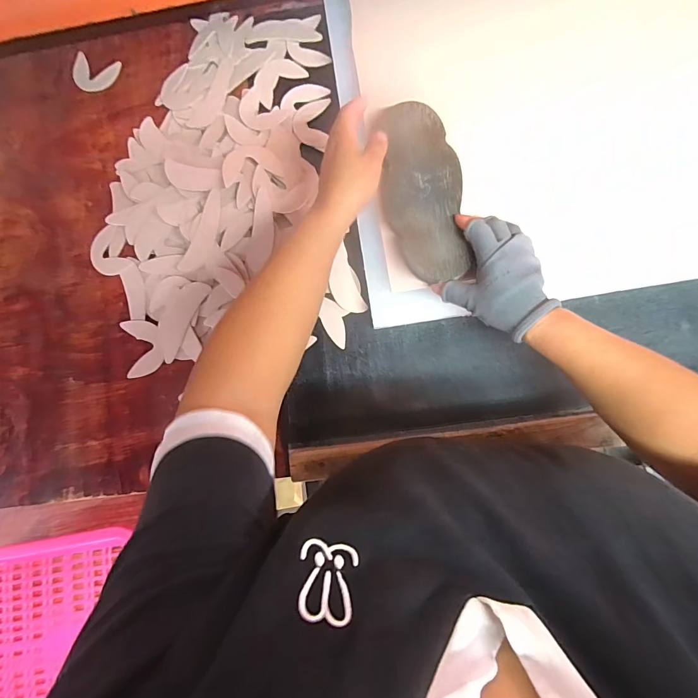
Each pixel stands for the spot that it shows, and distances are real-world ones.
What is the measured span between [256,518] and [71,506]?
692 mm

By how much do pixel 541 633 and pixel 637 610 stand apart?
0.042 metres

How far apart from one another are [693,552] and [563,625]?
0.077 meters

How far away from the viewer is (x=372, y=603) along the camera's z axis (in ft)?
0.571

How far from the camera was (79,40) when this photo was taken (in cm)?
54.7

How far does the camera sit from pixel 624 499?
20.6 centimetres

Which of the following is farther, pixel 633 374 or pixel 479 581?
pixel 633 374

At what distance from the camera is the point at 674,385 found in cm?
28.9

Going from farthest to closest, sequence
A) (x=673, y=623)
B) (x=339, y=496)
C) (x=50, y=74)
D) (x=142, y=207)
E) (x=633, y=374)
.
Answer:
1. (x=50, y=74)
2. (x=142, y=207)
3. (x=633, y=374)
4. (x=339, y=496)
5. (x=673, y=623)

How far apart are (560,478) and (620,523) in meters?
0.037

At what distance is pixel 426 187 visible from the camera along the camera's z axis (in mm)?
417

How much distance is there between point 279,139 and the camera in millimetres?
483

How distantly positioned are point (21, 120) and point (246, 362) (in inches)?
23.62

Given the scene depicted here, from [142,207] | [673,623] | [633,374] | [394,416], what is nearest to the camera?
[673,623]

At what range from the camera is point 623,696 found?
13.5 cm

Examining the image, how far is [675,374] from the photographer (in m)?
0.296

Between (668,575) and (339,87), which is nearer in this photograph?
(668,575)

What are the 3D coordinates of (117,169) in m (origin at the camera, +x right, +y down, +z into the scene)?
(-0.314, -0.243, 0.512)

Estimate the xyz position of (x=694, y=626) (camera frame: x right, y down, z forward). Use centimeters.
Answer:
(13.8, 11.1, 15.1)

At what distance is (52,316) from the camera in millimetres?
503

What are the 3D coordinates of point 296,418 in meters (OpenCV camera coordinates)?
(-0.062, 0.082, 0.446)

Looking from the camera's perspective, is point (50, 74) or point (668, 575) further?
point (50, 74)

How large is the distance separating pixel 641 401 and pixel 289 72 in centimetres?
55.9
